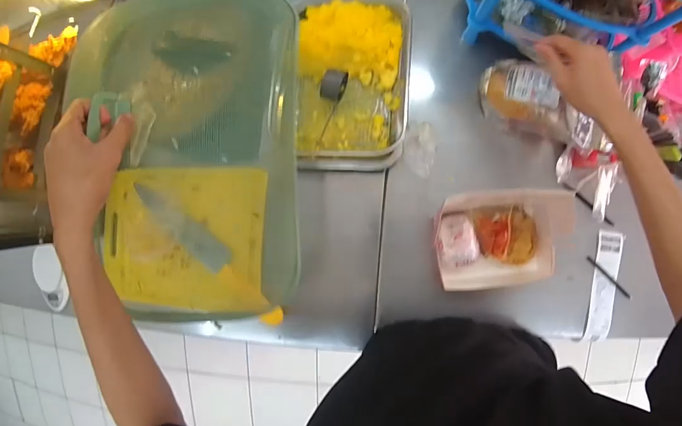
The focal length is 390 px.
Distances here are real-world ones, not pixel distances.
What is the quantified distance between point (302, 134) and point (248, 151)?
0.106 metres

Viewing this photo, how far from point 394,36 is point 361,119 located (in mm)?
156

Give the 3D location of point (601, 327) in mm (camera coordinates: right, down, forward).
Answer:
(480, 201, 582)

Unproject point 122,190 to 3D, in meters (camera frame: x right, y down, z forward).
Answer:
(-0.433, -0.062, 0.680)

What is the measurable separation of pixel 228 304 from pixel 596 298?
66.6 cm

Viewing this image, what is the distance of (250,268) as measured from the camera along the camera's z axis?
2.111ft

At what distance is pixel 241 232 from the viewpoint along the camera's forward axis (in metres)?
0.652

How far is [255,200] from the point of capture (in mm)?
658

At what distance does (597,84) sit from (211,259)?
0.635 metres

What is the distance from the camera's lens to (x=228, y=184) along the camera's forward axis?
662 millimetres

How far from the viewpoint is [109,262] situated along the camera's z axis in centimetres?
68.1

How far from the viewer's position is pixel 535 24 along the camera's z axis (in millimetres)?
576

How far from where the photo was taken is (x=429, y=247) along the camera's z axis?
0.617m

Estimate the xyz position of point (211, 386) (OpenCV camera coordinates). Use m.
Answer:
(-0.595, 0.720, 1.518)

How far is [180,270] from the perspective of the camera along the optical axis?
2.149 ft

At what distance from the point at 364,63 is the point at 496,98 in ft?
0.725

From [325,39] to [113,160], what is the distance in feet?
1.373

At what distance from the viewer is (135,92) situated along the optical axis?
63.3 centimetres
